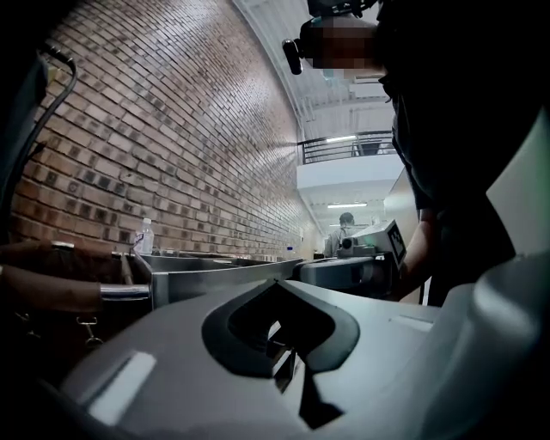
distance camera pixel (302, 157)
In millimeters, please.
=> roughly 3164mm
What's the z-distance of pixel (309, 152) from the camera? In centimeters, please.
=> roughly 311.0cm
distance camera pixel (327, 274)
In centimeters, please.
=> roughly 13.8cm
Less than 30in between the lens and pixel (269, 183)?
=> no
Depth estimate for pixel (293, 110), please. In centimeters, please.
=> roughly 328.6cm
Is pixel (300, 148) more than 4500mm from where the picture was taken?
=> no
